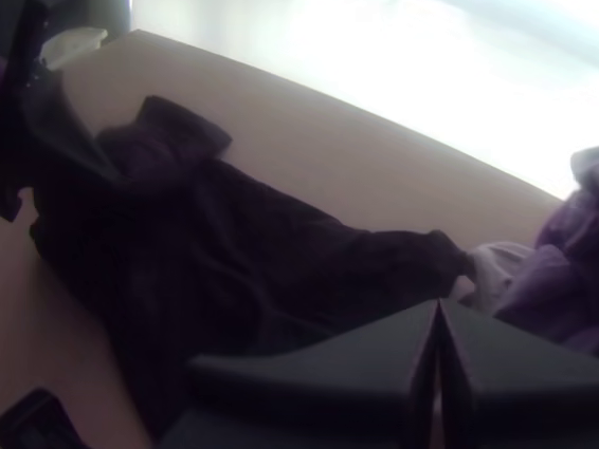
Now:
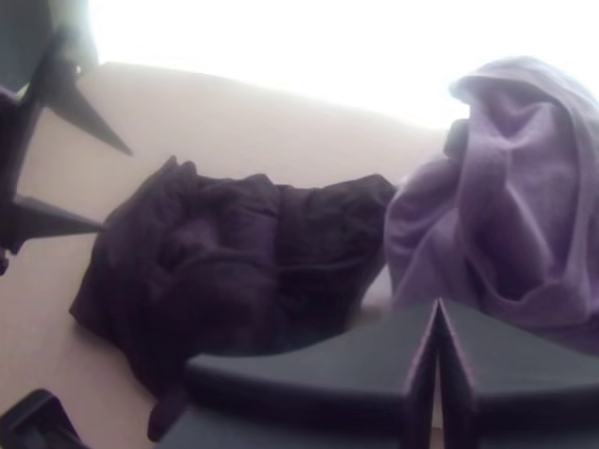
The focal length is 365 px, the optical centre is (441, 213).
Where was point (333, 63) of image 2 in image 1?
[387, 76]
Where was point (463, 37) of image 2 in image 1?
[536, 73]
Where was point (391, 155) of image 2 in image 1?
[451, 202]
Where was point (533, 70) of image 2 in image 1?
out of view
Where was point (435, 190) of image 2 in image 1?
[550, 305]
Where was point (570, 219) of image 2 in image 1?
out of view
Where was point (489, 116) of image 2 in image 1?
out of view
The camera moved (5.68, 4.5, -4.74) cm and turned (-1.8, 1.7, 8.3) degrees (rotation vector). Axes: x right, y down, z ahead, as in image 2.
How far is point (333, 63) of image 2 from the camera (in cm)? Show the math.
In image 1: (387, 76)
Lens distortion: too large to triangulate
Estimated depth ≈ 60.1 cm
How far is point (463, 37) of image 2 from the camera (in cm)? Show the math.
In image 1: (536, 73)
Lens distortion: too large to triangulate
Estimated depth ≈ 52.6 cm
